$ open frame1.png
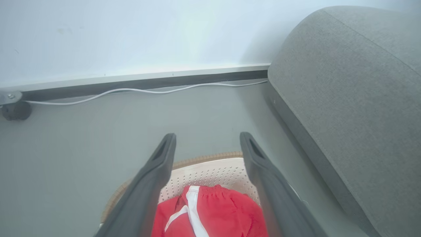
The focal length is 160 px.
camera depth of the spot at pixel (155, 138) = 0.476 meters.
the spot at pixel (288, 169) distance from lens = 0.479 meters.
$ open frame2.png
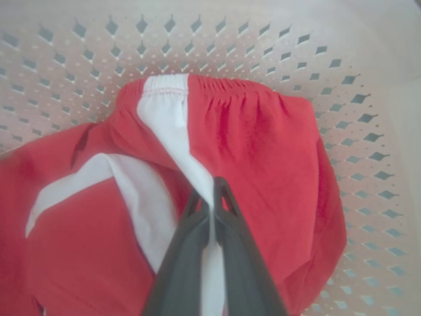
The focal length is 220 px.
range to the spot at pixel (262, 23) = 0.116 meters.
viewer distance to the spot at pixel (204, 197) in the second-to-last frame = 0.314 meters.
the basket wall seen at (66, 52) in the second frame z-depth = 0.108 meters.
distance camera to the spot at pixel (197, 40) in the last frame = 0.127 meters.
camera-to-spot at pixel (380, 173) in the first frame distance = 0.281 meters.
